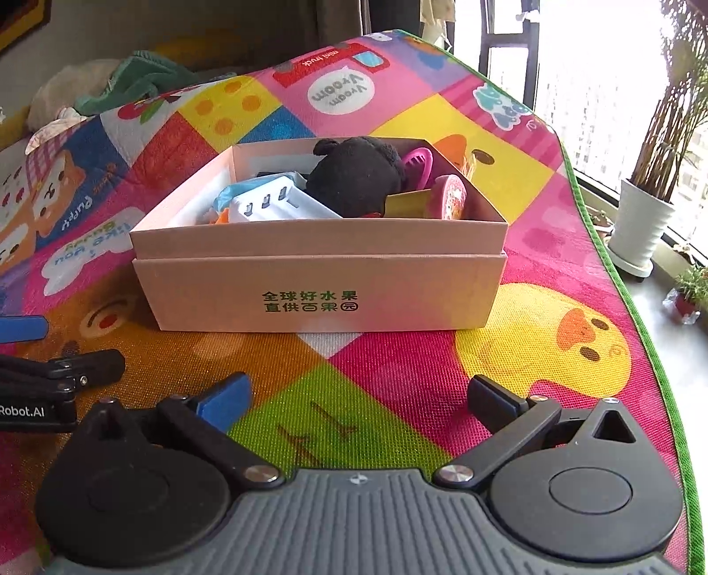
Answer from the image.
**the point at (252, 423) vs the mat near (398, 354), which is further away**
The mat near (398, 354)

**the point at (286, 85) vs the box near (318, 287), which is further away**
The point at (286, 85)

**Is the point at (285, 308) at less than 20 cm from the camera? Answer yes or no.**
Yes

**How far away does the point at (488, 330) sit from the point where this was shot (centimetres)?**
About 18.9 cm

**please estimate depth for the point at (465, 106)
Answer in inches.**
About 15.7 in

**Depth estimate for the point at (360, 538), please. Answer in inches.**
About 1.6 in

